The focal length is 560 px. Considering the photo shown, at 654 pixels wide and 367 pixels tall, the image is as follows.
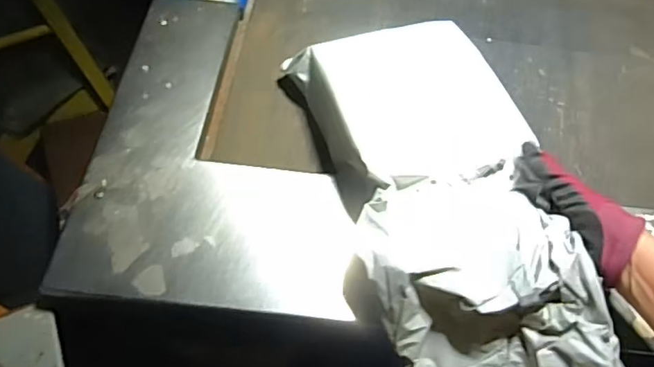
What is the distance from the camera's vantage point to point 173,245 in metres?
0.567

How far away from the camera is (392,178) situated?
0.513 meters

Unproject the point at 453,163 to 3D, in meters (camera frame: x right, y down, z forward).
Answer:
(0.121, -0.020, 0.518)

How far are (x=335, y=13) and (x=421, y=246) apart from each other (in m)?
0.406

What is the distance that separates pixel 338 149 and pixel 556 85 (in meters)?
0.314

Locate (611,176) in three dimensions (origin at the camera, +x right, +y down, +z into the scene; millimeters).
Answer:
(336, -8, 629)

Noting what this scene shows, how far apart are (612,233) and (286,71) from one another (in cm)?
40.0

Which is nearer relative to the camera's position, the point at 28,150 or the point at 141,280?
the point at 141,280

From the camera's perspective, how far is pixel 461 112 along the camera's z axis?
56.3cm

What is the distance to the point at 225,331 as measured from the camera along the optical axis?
1.244m

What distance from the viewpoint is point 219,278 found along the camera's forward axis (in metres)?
0.549

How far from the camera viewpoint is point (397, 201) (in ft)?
1.688

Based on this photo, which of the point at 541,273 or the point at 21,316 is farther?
the point at 21,316

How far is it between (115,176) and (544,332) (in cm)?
44.6

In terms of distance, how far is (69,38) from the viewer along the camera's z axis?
1.398m

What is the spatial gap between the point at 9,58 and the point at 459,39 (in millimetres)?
1302

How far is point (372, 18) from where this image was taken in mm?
752

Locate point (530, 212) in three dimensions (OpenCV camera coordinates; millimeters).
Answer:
(187, 26, 496)

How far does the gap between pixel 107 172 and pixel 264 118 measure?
0.180 m

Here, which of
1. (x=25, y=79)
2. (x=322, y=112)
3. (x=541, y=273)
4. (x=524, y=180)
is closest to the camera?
(x=541, y=273)

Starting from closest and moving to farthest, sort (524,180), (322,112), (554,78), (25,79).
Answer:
(524,180) < (322,112) < (554,78) < (25,79)

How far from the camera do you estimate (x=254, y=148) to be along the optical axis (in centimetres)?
65.1

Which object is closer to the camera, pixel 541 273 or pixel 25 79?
pixel 541 273
